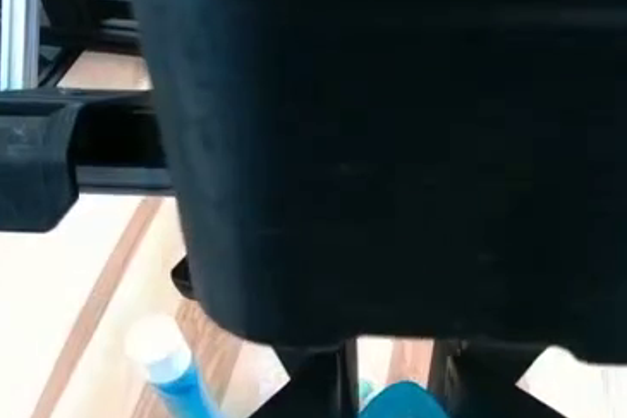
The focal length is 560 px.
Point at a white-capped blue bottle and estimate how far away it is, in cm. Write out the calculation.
Pixel: (158, 350)
Opposite edges: (159, 394), (196, 369)
Apparent size = √((196 - 159)² + (394 - 369)²) = 45 px
Actual size ≈ 1.9 cm
Depth = focal length · actual size / apparent size = 560 · 1.9 / 45 = 23.6 cm
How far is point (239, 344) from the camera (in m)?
0.33
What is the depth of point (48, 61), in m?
0.48
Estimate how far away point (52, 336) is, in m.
0.33
